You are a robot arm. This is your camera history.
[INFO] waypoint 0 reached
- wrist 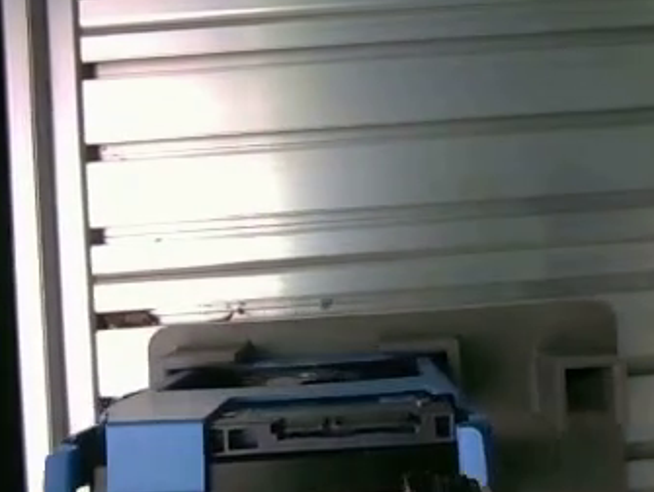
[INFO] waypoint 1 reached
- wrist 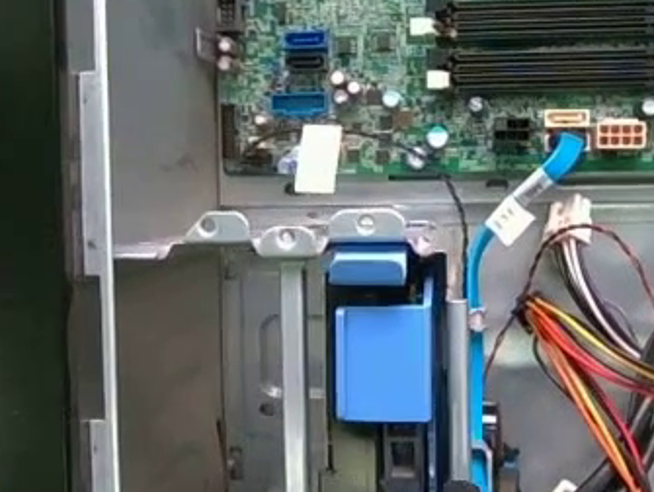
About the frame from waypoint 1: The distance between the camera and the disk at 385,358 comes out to 17 centimetres.
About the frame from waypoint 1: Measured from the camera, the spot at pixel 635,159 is 30 centimetres away.
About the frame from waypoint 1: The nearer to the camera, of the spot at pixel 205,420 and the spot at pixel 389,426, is the spot at pixel 389,426.
